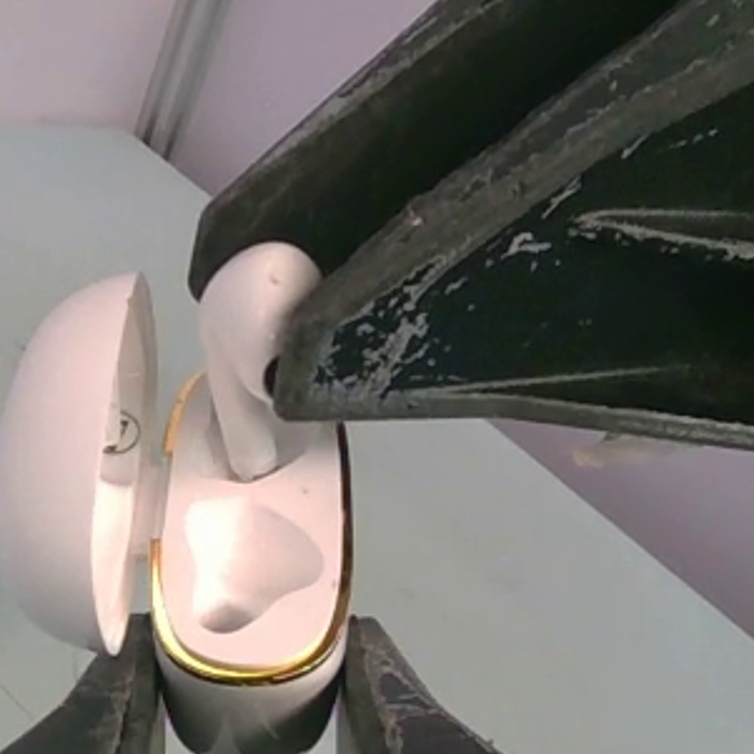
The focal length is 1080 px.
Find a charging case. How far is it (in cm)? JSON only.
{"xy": [121, 512], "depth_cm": 11.7}
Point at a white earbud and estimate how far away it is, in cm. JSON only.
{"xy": [269, 274], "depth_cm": 11.8}
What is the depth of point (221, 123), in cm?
90.4
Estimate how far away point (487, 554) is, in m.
0.623
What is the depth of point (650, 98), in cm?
10.4
